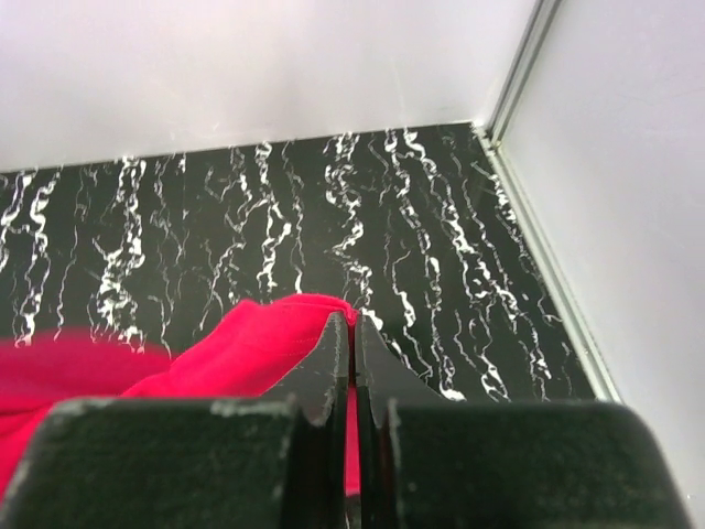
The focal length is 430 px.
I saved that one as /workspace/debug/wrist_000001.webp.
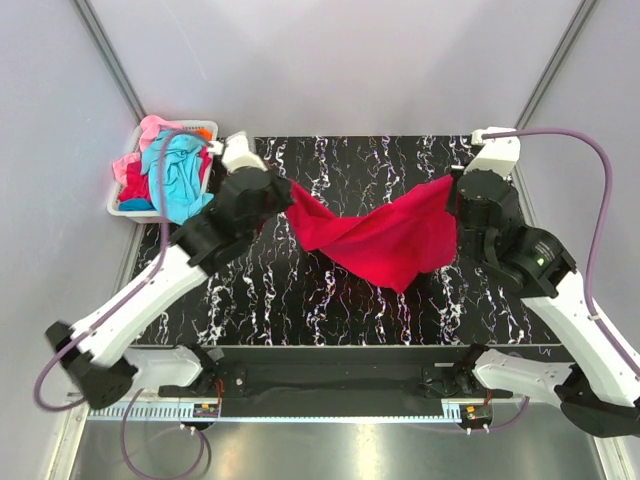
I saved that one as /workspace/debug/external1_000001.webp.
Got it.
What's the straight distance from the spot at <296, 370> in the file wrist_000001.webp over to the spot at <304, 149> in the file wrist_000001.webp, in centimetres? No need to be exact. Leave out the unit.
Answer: 68
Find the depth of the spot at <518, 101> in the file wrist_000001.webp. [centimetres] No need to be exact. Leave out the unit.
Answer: 71
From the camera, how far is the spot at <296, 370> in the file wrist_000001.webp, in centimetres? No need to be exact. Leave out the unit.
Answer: 10
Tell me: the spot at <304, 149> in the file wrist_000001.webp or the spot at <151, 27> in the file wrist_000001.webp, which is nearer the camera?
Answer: spot at <151, 27> in the file wrist_000001.webp
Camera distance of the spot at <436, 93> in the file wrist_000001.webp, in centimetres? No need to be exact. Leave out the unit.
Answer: 71
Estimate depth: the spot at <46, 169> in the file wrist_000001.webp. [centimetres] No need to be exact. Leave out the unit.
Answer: 69
